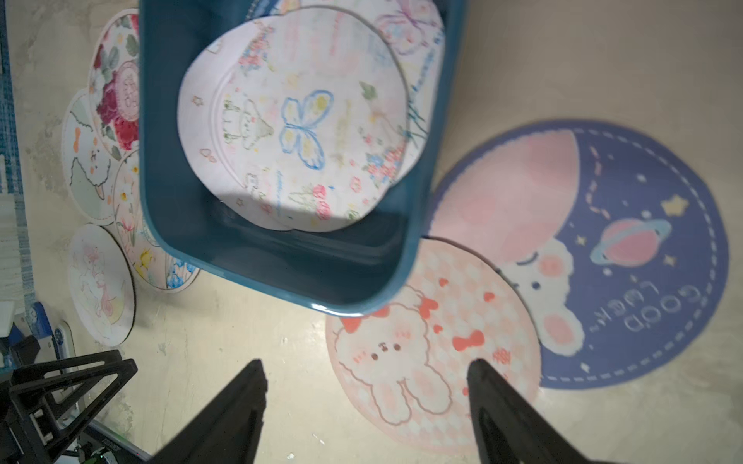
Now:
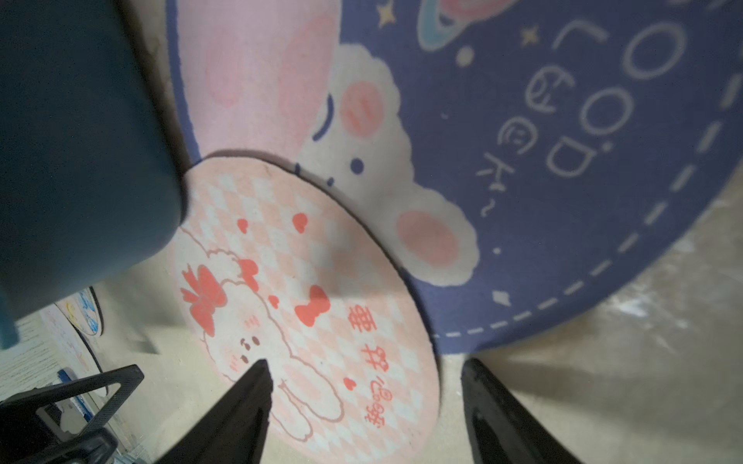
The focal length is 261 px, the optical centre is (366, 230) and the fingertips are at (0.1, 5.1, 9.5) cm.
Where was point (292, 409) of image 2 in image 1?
[400, 400]
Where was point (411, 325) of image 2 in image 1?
[533, 368]
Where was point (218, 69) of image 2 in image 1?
[474, 207]
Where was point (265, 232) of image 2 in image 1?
[458, 291]
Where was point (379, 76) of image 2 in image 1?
[566, 258]
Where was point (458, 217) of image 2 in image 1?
[578, 326]
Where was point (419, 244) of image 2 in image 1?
[553, 331]
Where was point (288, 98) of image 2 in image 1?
[512, 241]
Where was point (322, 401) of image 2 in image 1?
[434, 398]
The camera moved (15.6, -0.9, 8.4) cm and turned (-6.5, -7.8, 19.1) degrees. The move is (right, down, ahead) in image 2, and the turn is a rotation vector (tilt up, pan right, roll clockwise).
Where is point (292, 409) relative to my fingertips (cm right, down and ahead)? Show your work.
Same point in image 1: (400, 400)
Lens distortion: small
With the camera's turn undone = (400, 400) rotated by (6.5, 7.8, -19.1) degrees = (482, 342)
Parallax in x = 482 − 292 = 190 px
Pixels from centre = 482 − 366 = 116 px
Depth = (focal length × move right − pixels from centre × move ahead) ÷ parallax = (261 × 15.6 − 116 × 8.4) ÷ 190 = (4071.6 − 974.4) ÷ 190 = 3097.2 ÷ 190 = 16.3 cm
Right of the camera ≈ -4.6 cm
Down from the camera ≈ 10.5 cm
From the fingertips = (right, down, depth) − fingertips = (-4.6, 10.5, 16.3) − (0.1, 5.1, 9.5) = (-4.7, 5.4, 6.8) cm
Between the fingers? no
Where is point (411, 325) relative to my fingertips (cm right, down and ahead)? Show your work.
Same point in image 1: (533, 368)
Lens distortion: small
With the camera's turn undone = (533, 368) rotated by (6.5, 7.8, -19.1) degrees = (614, 275)
Parallax in x = 614 − 411 = 203 px
Pixels from centre = 614 − 366 = 248 px
Depth = (focal length × move right − pixels from centre × move ahead) ÷ parallax = (261 × 15.6 − 248 × 8.4) ÷ 203 = (4071.6 − 2083.2) ÷ 203 = 1988.4 ÷ 203 = 9.8 cm
Right of the camera ≈ 1.7 cm
Down from the camera ≈ 3.3 cm
From the fingertips = (right, down, depth) − fingertips = (1.7, 3.3, 9.8) − (0.1, 5.1, 9.5) = (1.6, -1.8, 0.3) cm
Between the fingers? maybe
